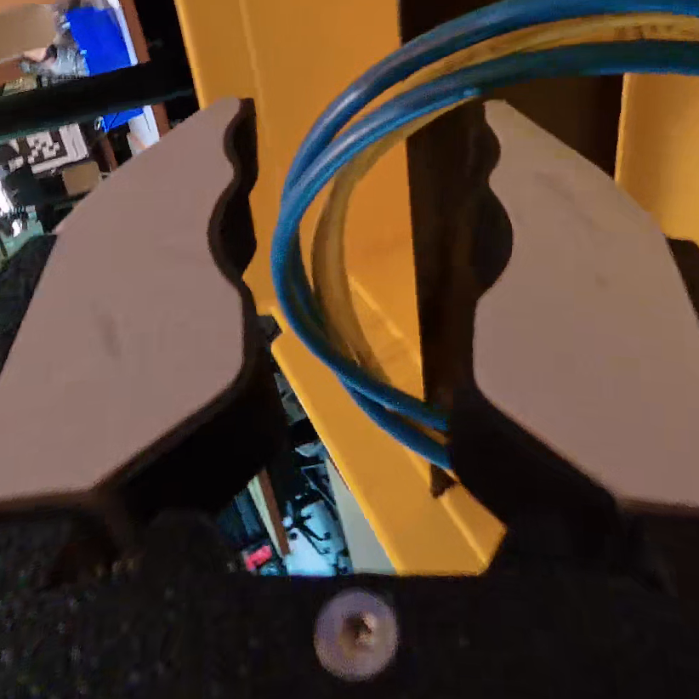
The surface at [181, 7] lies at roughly 9.8 in from the camera.
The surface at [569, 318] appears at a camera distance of 3.2 in.
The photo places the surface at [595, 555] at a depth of 2.8 in.
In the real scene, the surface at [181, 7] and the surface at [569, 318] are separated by 9.2 in, point to point.
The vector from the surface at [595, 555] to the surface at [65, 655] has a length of 1.8 in.
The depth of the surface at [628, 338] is 3.1 in.
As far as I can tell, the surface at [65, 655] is 2.2 in from the camera.
